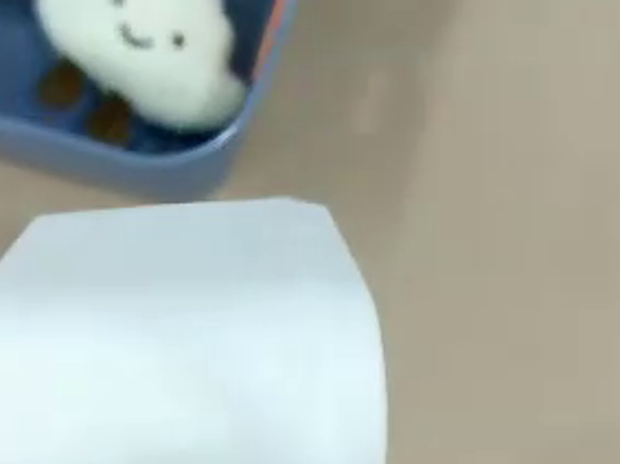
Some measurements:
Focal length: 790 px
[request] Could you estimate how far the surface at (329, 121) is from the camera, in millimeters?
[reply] 394 millimeters
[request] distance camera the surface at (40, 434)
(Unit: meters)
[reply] 0.077 meters
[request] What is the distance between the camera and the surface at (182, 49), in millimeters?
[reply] 332 millimeters
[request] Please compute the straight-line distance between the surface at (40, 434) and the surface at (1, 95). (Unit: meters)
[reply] 0.332 meters
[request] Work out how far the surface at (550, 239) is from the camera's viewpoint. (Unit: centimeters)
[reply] 39.5 centimeters
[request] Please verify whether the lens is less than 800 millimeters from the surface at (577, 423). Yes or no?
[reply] yes
